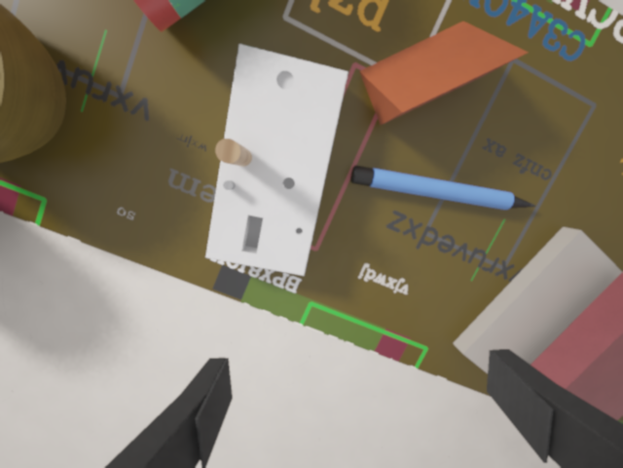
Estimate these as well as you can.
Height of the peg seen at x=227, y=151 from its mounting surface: 1.8 inches
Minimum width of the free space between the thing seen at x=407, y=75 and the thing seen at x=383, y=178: 1.3 inches
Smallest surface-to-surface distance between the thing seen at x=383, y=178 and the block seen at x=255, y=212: 0.8 inches
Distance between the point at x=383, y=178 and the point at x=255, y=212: 3.7 inches
